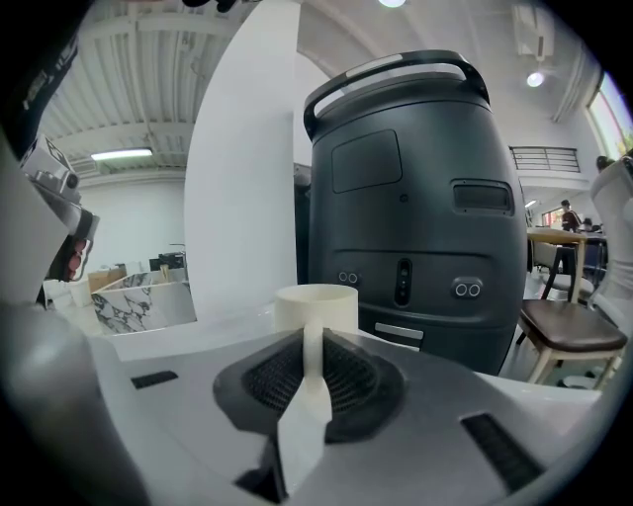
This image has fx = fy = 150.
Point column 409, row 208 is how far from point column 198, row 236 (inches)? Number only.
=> 15.1
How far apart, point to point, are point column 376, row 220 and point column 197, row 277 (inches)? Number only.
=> 13.9
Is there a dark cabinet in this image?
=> yes
